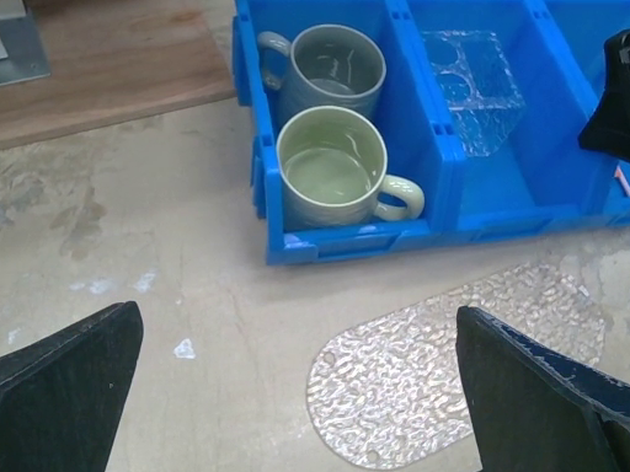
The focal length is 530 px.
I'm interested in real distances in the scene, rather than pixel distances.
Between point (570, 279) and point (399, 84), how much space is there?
25.5cm

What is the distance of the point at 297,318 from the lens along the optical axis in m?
0.461

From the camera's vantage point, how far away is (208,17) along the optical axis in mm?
611

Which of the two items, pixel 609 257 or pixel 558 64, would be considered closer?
pixel 558 64

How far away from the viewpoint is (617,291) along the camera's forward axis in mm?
521

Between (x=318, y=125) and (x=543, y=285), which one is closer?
(x=318, y=125)

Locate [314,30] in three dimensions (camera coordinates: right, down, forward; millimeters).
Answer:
(0, -191, 488)

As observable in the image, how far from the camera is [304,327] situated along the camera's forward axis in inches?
18.05

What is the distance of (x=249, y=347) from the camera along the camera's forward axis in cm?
44.4

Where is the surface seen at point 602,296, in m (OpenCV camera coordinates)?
(0.283, 0.060, 0.516)

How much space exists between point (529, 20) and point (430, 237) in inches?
10.15

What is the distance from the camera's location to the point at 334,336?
1.506 ft

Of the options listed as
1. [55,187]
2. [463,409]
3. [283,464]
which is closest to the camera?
[283,464]

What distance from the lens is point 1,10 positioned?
0.483m

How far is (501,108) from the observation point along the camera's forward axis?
54.3 cm

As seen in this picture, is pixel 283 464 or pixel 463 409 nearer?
pixel 283 464

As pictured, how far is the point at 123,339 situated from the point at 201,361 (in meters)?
0.311

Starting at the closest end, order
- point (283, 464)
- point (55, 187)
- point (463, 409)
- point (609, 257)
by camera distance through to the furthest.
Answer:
point (283, 464), point (463, 409), point (55, 187), point (609, 257)

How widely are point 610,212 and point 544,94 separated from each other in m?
0.130

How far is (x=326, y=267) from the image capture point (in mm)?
487

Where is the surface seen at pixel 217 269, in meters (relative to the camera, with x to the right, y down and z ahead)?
(-0.086, 0.030, 0.471)

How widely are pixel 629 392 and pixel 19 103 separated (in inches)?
22.06

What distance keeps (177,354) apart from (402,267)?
0.215 meters
